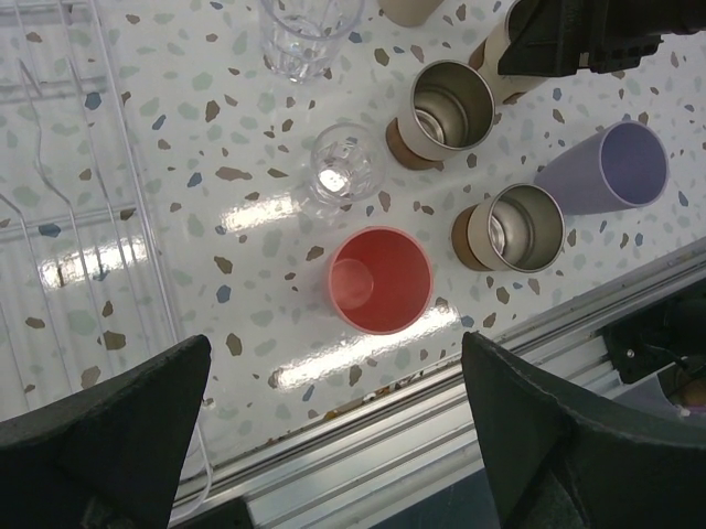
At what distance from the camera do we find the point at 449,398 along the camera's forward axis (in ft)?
1.40

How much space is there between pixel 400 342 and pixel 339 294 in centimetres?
7.8

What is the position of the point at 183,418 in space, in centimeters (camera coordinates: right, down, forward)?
(-5.2, 4.4, 12.5)

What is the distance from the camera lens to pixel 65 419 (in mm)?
82

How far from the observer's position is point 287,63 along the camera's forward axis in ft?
1.24

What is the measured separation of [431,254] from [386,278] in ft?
0.25

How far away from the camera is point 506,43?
37.7cm

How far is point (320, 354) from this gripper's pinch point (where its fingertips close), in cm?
25.7

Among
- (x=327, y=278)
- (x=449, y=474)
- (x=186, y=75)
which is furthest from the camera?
(x=449, y=474)

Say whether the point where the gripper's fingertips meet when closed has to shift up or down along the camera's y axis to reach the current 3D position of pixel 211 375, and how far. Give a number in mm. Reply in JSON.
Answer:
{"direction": "down", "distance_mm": 69}

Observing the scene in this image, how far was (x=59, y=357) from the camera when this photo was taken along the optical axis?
0.34 metres

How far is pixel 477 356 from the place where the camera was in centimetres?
12.7

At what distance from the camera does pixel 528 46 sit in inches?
13.45

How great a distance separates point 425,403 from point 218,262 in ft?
0.78

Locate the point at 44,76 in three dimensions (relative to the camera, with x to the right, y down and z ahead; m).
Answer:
(-0.260, -0.158, 0.351)

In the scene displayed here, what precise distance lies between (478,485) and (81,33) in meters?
0.55

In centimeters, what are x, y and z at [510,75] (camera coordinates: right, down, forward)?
(13.0, -16.7, 37.0)

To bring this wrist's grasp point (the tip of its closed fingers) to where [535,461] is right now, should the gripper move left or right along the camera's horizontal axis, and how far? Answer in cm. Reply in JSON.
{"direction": "right", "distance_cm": 4.4}

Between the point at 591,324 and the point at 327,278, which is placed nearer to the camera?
the point at 327,278

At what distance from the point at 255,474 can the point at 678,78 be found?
670mm

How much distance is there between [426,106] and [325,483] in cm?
36.9

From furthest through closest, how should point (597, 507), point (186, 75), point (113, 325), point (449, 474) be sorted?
point (449, 474)
point (186, 75)
point (113, 325)
point (597, 507)

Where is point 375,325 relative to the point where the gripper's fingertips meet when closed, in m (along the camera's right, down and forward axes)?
(0.020, 0.018, 0.172)

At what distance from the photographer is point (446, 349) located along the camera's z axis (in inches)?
16.97

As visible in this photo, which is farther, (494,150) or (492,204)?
(494,150)

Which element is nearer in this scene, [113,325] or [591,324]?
[113,325]

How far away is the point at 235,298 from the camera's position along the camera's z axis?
0.38 m
